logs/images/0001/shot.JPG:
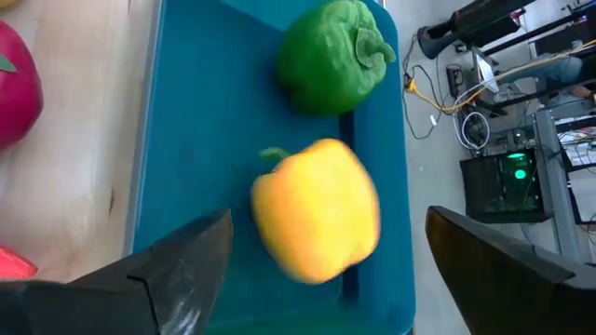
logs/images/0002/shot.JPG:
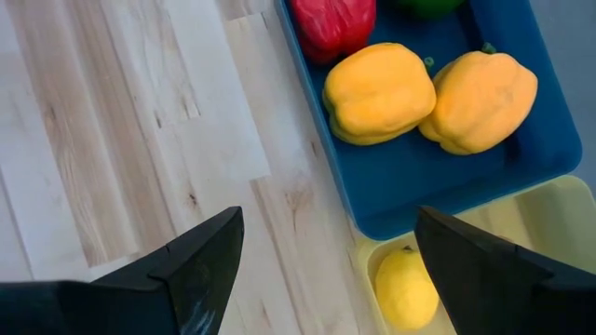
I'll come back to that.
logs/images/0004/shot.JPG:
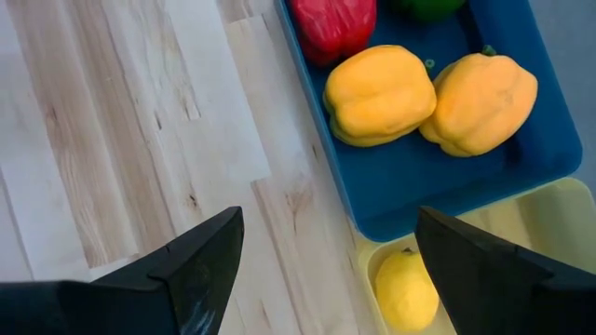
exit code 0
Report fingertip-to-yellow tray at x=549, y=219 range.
That's about 0.264 metres.
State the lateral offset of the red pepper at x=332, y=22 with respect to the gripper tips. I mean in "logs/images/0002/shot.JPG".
Looks like 0.011 metres to the right.
